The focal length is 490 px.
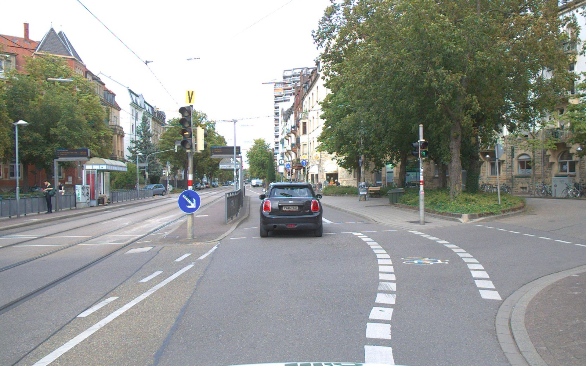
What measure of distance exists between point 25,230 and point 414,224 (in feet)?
44.2

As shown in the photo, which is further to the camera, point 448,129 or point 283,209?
point 448,129

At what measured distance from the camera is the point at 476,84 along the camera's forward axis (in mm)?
21771

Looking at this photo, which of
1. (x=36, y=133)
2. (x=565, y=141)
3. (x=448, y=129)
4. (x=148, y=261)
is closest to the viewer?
(x=148, y=261)

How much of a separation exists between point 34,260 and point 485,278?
8.81m

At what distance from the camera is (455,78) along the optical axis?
62.2 feet

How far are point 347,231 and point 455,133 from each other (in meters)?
9.43

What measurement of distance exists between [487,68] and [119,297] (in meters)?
16.8

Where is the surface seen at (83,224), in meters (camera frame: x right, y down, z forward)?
(-8.58, 1.67, 19.72)

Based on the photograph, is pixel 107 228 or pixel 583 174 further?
pixel 583 174

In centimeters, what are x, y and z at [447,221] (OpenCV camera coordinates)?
(529, 140, 1738)

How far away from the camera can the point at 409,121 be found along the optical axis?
2413 centimetres

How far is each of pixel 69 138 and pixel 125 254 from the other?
3920cm

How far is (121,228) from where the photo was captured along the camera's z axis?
17.5m

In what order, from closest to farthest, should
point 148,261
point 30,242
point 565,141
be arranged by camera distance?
point 148,261 < point 30,242 < point 565,141

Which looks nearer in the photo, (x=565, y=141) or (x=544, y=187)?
(x=565, y=141)

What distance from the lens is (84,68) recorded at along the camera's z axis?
67007 mm

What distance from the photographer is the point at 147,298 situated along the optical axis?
6.47m

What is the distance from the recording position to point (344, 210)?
86.3 feet

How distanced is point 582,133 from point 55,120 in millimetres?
45293

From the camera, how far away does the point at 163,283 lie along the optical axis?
7474mm

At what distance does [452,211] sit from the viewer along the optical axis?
18.5 metres

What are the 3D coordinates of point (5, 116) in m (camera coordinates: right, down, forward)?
(-22.91, -4.78, 38.62)
